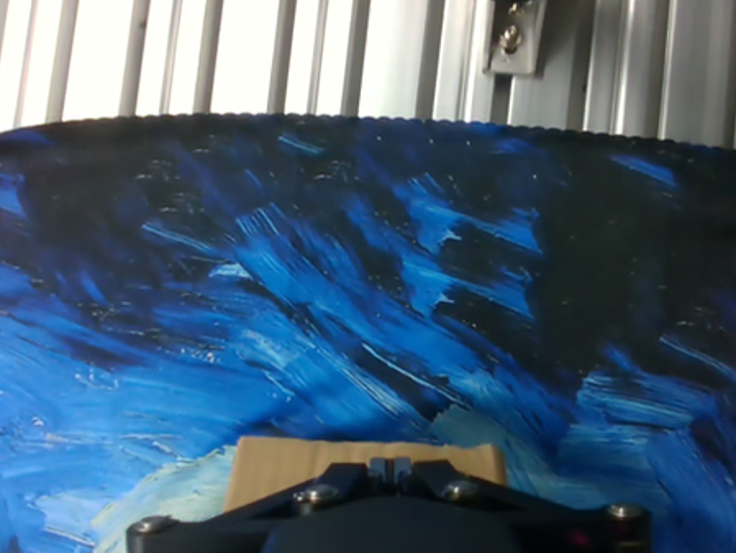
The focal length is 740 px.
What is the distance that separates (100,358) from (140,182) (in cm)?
9.2

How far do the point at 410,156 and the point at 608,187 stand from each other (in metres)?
0.100

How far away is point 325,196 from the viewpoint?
38.0 cm

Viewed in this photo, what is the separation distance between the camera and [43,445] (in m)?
0.386

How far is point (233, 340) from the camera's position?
380 millimetres

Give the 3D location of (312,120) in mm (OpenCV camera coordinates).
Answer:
(-28, -79, 377)

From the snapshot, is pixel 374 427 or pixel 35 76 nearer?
pixel 374 427

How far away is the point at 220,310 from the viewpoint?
0.382m

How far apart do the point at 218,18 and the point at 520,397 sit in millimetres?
251

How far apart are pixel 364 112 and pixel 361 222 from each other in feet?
0.192

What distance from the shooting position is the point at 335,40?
389mm

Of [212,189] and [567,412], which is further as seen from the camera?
[212,189]

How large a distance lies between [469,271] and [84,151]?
0.205 meters

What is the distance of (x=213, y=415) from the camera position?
37.8 cm

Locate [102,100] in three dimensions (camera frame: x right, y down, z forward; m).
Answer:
(-0.140, -0.093, 0.398)

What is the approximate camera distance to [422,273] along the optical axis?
0.372m

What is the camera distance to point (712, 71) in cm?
37.0

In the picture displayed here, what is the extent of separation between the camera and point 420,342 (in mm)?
367

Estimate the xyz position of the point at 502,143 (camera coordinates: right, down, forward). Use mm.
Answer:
(67, -67, 368)

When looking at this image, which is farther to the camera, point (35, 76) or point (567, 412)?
point (35, 76)

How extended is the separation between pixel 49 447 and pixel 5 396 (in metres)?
0.035
